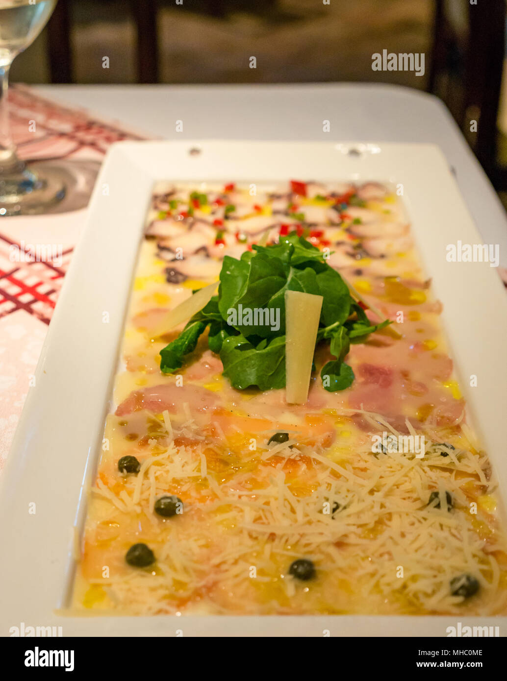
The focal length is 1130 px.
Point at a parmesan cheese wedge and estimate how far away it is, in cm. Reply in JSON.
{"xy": [300, 342], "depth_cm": 47.8}
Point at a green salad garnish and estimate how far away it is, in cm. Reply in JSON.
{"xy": [260, 333], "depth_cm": 48.7}
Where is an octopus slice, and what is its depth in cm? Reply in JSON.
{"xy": [379, 230], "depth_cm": 59.1}
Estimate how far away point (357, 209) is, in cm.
61.2
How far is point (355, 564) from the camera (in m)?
0.407
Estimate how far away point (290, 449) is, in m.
0.446
